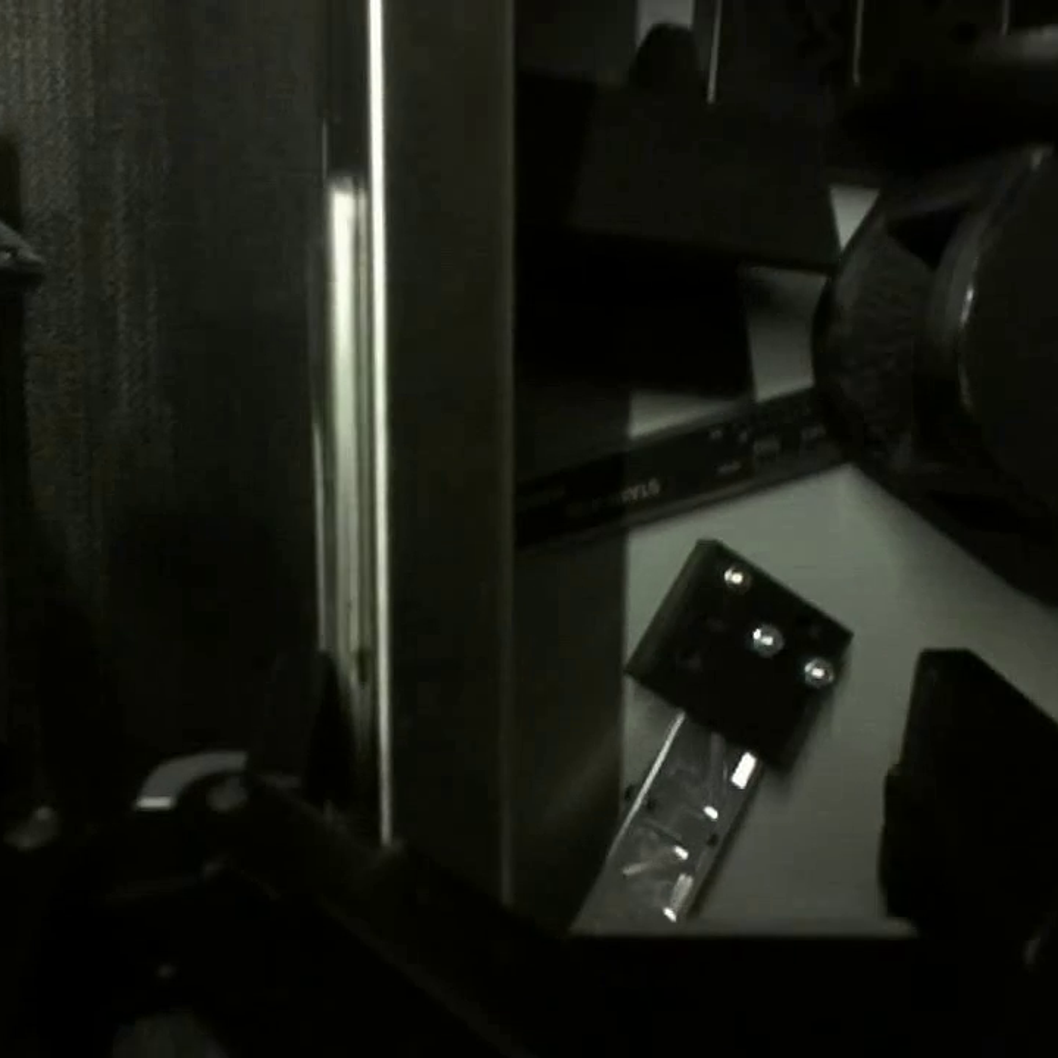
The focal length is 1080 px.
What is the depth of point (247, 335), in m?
1.039
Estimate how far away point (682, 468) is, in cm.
20.8
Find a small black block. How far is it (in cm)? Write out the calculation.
Position in the image: (741, 651)
Edge pixels: (701, 721), (785, 588)
Size in the image = √((785 - 701)² + (721 - 588)²) = 157 px
Actual size ≈ 3.0 cm
Distance from the camera = focal length · actual size / size in the image = 1080 · 3.0 / 157 = 20.6 cm
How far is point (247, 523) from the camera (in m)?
1.059
